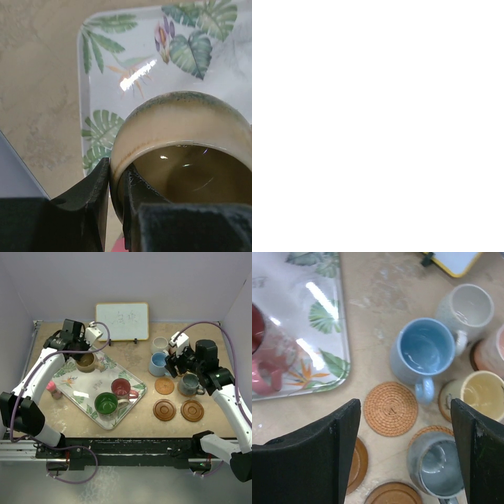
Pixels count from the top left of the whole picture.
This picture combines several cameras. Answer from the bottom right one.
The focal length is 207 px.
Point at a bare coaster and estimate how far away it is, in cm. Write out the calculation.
Pixel: (388, 412)
Edges: (371, 390), (410, 429)
Apparent span = √((410 − 371)² + (429 − 390)²) = 55 px
Actual span ≈ 10.1 cm
Distance = focal length × actual span ÷ apparent span = 207 × 10.1 ÷ 55 = 38.0 cm
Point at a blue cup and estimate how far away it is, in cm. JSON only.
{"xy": [423, 351], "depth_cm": 39.8}
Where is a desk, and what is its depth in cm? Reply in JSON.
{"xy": [393, 299], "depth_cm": 41.7}
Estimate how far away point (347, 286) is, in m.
0.404
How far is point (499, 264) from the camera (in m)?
0.475
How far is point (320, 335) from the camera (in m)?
0.376
